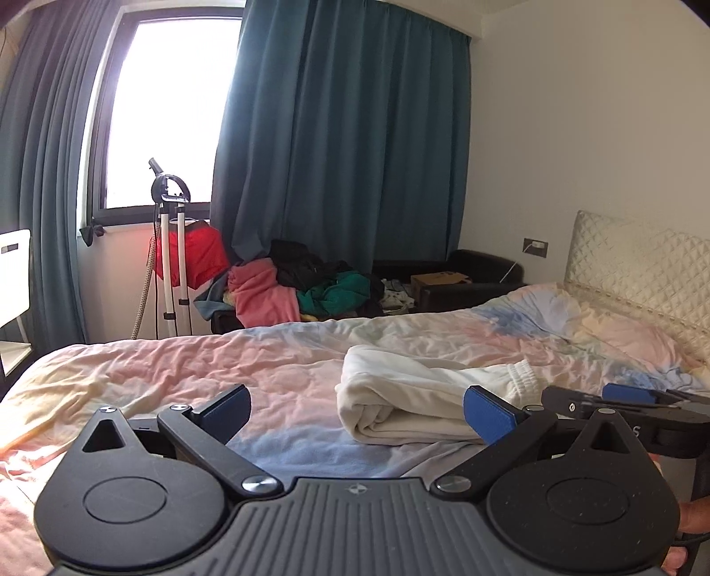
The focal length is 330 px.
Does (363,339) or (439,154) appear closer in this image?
(363,339)

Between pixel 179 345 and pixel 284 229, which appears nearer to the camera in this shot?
pixel 179 345

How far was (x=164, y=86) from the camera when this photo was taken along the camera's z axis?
1.374 meters

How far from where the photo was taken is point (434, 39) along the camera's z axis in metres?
1.717

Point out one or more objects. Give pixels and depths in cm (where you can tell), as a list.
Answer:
- bright window (168, 102)
- quilted cream headboard (638, 261): 97.6 cm
- white garment steamer stand (166, 254): 114.4 cm

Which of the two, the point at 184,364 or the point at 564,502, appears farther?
the point at 184,364

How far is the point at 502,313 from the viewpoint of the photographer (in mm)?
1078

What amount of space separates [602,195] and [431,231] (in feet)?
3.661

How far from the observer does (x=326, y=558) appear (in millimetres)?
42

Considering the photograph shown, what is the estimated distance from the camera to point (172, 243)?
1279 mm

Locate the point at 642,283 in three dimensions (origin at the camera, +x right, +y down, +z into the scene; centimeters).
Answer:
(114.2, -10.7, 95.8)

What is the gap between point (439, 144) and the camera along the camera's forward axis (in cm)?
192.8

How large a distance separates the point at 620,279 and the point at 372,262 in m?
1.354

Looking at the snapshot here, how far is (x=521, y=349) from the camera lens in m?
0.890

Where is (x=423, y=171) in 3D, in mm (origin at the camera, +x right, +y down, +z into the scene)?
(406, -881, 1934)

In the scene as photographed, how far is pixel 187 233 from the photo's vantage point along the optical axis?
4.304 feet

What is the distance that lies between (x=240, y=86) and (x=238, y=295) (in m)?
1.189

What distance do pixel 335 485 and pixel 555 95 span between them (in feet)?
6.802
